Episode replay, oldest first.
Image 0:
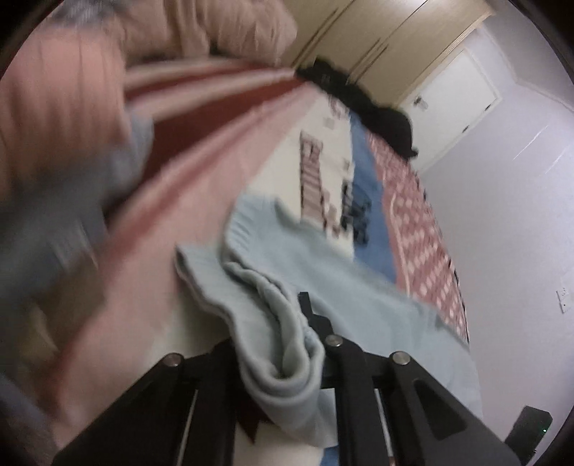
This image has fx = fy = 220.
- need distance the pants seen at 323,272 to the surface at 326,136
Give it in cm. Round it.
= 35
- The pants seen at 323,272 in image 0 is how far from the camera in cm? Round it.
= 20
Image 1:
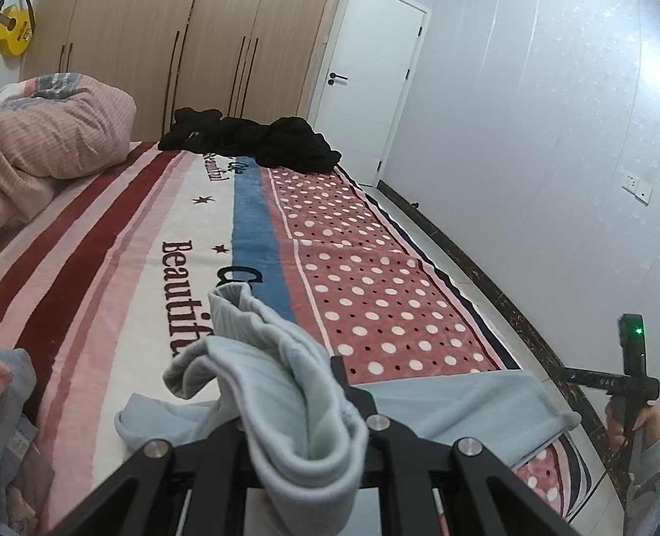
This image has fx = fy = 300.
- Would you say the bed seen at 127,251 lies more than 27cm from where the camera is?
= yes
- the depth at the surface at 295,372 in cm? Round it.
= 9
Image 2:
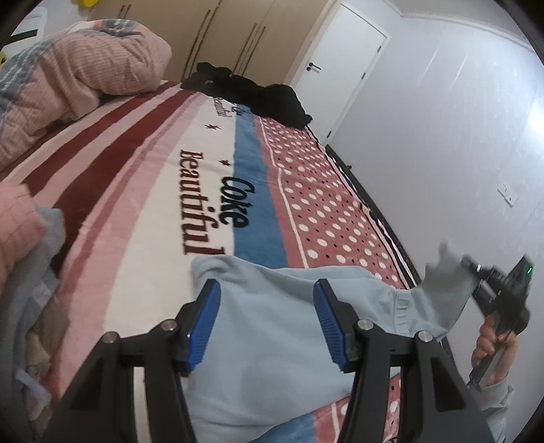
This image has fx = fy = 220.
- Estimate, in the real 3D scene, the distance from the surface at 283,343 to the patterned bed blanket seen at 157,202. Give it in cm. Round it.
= 26
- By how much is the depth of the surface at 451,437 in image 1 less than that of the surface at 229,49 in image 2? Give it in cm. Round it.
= 111
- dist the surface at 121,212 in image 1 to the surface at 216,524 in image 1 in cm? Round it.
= 64
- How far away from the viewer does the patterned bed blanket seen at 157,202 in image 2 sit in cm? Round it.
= 29
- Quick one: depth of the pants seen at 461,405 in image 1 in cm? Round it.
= 29
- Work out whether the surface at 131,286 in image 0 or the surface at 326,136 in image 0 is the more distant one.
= surface at 326,136 in image 0
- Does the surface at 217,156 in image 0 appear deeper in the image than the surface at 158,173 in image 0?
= yes
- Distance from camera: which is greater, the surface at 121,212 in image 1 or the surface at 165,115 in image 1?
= surface at 165,115 in image 1
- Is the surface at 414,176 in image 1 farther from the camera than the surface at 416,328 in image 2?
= yes
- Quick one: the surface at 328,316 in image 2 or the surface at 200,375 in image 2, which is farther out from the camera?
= surface at 200,375 in image 2
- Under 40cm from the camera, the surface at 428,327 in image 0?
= yes
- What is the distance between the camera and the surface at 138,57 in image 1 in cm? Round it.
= 123
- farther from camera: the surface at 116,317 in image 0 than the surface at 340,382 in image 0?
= yes
